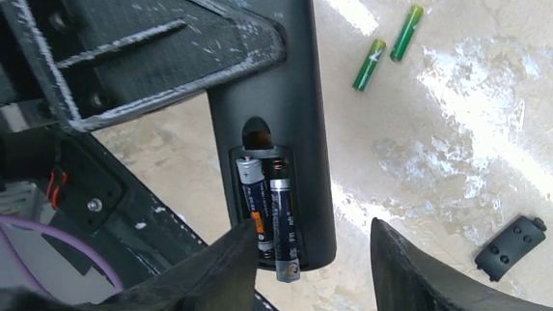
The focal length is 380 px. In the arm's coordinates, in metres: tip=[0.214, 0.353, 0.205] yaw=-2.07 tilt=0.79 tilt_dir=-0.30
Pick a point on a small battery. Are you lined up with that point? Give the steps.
Small battery: pixel (254, 183)
Spot straight below the gripper: (317, 223)
Gap right in the picture ~ -0.023 m
Gap up in the picture ~ 0.017 m
Picture right, in the arm's axes = (cos(yaw), sin(yaw)) = (cos(-2.07), sin(-2.07)) = (-0.479, -0.878)
Picture up, in the arm's axes = (-sin(yaw), cos(yaw)) = (0.878, -0.479)
Move = gap right * picture right + gap up * picture up = -0.023 * (-0.479, -0.878) + 0.017 * (0.878, -0.479) = (0.026, 0.012) m
Target = tip + move = (0.214, 0.353) + (0.026, 0.012) = (0.240, 0.365) m
Distance to move = sqrt(0.026**2 + 0.012**2) = 0.029 m
Lined up (within 0.02 m)? 0.029 >= 0.02, so no
